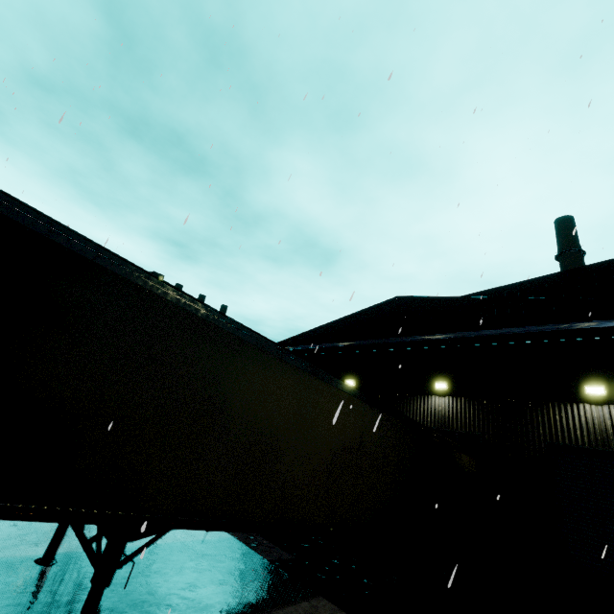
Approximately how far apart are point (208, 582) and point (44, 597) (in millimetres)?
2238

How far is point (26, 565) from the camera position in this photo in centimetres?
460

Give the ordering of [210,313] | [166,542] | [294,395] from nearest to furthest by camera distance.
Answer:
[210,313], [294,395], [166,542]

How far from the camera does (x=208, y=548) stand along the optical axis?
6.40 m

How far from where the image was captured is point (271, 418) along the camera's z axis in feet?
17.1

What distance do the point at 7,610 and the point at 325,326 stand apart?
688 inches

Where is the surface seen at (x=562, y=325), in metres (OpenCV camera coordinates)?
(7.68, 0.56, 9.23)

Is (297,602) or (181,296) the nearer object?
(181,296)

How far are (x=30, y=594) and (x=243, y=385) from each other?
3.70 metres

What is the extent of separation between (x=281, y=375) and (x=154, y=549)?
13.9 ft

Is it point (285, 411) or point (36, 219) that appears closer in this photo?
point (36, 219)

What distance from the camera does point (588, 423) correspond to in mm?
10023

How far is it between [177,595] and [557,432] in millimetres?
12002

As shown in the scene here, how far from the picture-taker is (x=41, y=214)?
3439mm

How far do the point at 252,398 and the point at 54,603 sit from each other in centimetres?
345

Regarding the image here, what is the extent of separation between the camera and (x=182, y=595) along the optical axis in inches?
181

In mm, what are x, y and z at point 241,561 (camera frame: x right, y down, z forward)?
(-1300, 5040, 6074)

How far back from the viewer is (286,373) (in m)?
5.61

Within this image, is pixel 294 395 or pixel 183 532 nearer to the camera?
pixel 294 395

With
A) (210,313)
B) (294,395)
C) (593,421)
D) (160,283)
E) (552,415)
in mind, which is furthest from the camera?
(552,415)

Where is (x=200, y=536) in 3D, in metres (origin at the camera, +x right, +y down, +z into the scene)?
(-2.39, 5.18, 6.92)

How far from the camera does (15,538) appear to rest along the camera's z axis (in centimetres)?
530

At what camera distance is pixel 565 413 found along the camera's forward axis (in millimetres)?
10516
